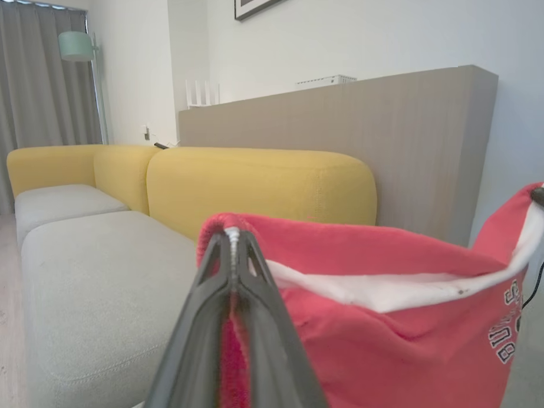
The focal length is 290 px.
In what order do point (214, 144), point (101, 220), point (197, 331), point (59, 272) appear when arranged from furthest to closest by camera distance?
point (214, 144) > point (101, 220) > point (59, 272) > point (197, 331)

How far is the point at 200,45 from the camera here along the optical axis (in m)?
1.802

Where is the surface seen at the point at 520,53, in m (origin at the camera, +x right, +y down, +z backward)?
(0.673, -0.410, -0.857)

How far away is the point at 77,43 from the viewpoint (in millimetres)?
2410

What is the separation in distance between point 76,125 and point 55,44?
81.2cm

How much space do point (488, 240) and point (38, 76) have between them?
12.124ft

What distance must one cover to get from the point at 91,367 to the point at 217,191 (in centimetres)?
65.6

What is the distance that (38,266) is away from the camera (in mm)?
803

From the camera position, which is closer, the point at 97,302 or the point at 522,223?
the point at 522,223

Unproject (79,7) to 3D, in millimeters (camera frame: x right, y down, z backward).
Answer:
(-1968, -2040, -2744)

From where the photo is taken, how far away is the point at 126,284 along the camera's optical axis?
68.6 cm

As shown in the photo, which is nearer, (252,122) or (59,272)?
(59,272)

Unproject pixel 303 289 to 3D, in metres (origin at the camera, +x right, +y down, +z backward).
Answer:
(0.014, 0.039, -0.131)

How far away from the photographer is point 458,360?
179 mm

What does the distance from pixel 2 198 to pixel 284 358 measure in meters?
3.644

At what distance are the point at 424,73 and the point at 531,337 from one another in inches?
32.81

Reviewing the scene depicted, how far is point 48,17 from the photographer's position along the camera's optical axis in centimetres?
260.1

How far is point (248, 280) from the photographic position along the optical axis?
0.259ft

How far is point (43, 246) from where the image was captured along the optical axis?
936mm

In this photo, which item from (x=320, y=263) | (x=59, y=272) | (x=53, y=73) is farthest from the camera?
(x=53, y=73)

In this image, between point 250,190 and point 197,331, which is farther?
point 250,190

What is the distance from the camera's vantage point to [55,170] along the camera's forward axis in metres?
2.216

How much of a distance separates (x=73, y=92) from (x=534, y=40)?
3549 mm
